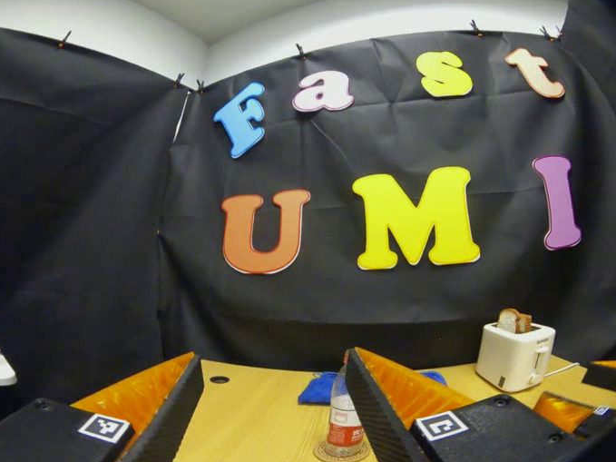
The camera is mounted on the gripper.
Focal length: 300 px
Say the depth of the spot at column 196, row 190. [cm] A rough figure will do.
94 cm.

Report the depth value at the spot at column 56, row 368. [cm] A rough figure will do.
Estimated at 50 cm.

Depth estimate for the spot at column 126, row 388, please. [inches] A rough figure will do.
3 in.

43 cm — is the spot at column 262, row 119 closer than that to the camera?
no

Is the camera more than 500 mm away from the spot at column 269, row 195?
yes

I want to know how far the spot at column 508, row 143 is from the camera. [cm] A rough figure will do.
It's roughly 68 cm from the lens.

